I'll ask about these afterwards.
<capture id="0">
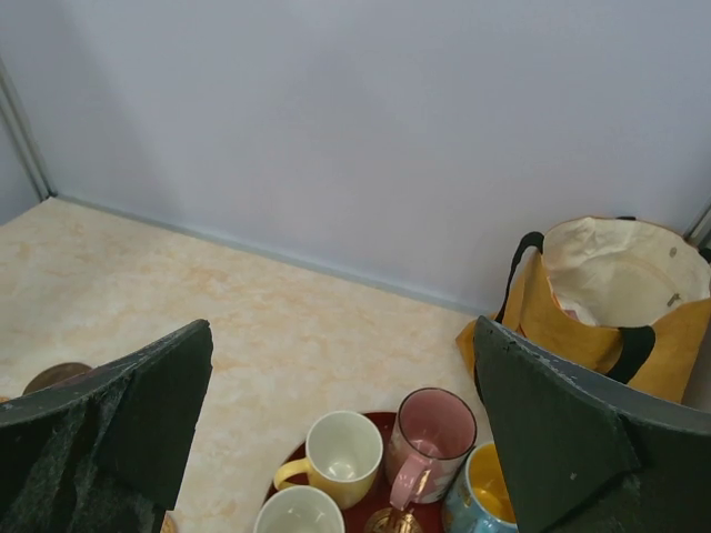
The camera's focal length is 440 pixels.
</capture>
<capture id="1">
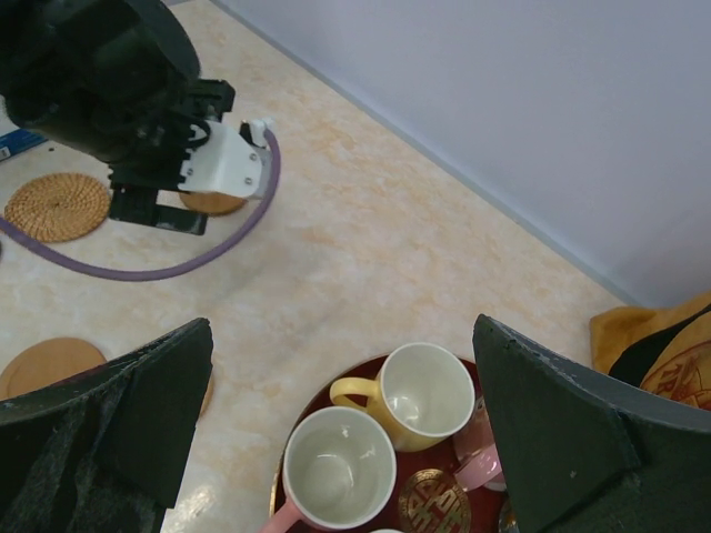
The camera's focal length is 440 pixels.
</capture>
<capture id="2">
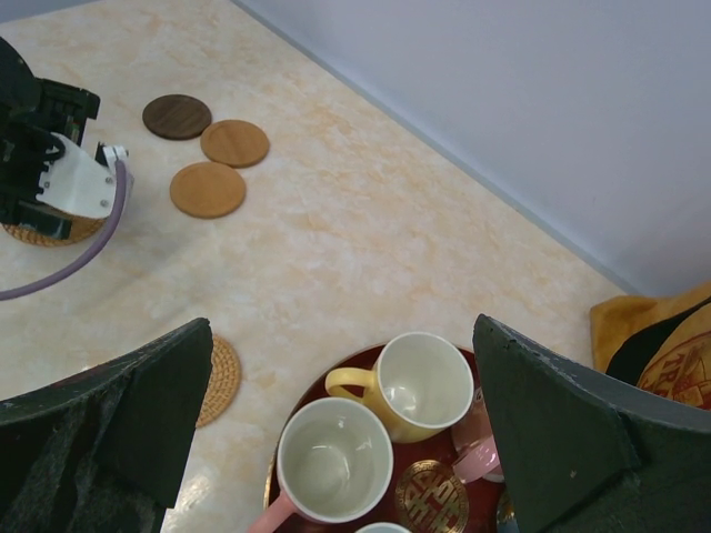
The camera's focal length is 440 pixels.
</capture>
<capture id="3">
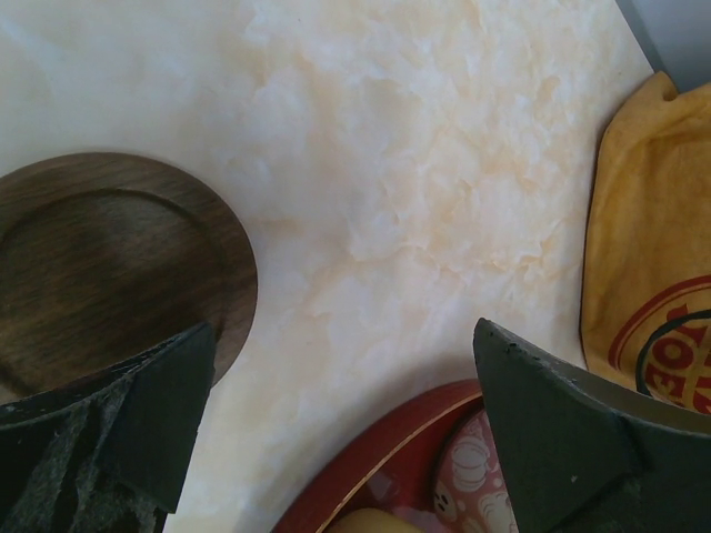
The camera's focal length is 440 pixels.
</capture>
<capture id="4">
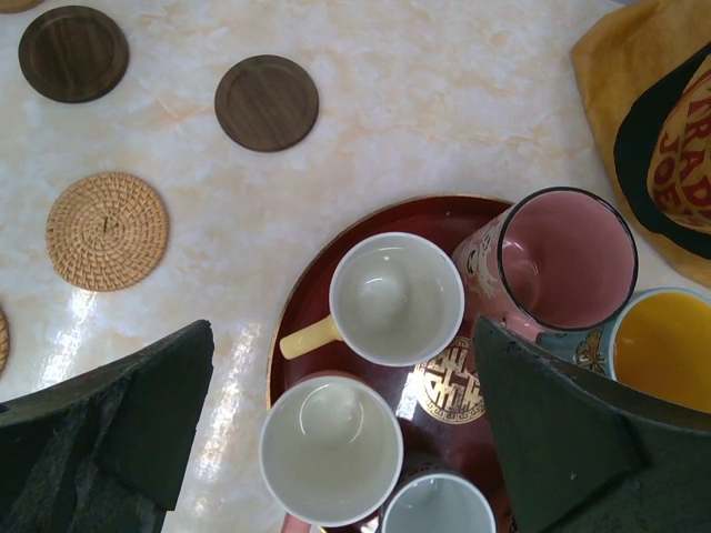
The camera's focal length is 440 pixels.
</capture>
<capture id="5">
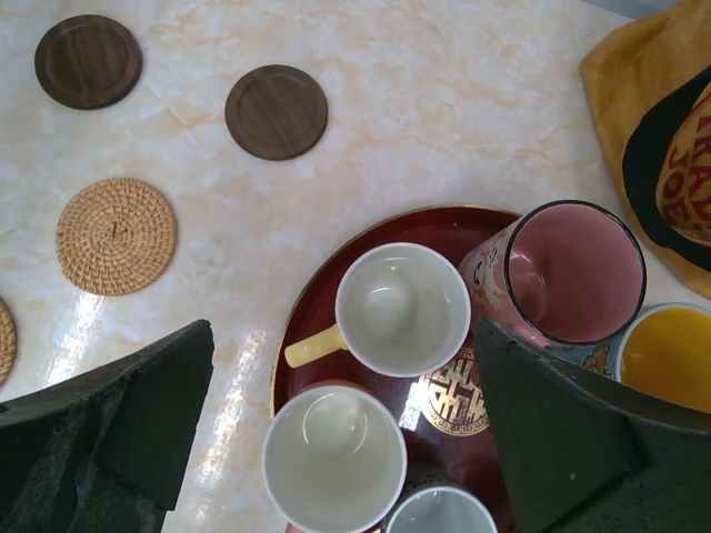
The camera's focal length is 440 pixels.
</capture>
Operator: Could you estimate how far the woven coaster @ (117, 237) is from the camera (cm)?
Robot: approximately 35.7cm
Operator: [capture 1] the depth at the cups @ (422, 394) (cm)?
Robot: approximately 42.7cm
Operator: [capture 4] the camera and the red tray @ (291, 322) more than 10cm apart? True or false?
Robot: true
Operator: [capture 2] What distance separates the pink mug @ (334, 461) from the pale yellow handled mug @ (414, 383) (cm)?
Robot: approximately 10.3cm
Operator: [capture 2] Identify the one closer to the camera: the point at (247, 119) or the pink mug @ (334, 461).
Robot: the pink mug @ (334, 461)
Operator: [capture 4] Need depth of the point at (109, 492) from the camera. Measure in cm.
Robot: approximately 8.4cm
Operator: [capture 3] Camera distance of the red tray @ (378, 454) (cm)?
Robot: approximately 19.5cm
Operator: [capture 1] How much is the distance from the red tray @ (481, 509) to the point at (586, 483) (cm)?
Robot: approximately 38.6cm
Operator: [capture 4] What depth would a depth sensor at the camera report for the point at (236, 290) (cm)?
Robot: approximately 35.9cm
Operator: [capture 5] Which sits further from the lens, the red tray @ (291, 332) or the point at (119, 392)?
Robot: the red tray @ (291, 332)
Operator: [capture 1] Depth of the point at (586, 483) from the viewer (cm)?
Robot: approximately 8.0cm
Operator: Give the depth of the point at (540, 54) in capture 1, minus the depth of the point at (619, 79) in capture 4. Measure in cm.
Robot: 14.8cm
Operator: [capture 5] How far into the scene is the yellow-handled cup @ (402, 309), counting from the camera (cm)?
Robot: approximately 33.5cm
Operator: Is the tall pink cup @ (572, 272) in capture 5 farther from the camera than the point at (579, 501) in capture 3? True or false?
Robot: true
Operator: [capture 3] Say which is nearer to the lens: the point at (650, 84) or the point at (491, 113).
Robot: the point at (491, 113)
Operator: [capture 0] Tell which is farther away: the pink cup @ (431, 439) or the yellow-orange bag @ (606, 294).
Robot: the yellow-orange bag
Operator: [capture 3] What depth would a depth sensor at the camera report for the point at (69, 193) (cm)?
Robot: approximately 12.0cm
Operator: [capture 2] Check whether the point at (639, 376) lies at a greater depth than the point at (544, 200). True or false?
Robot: false
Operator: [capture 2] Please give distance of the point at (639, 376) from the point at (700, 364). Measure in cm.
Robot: approximately 7.2cm
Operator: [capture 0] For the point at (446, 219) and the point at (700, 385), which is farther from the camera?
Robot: the point at (446, 219)
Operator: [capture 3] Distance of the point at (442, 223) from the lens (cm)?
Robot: approximately 22.0cm
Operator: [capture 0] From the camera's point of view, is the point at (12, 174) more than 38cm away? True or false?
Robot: true
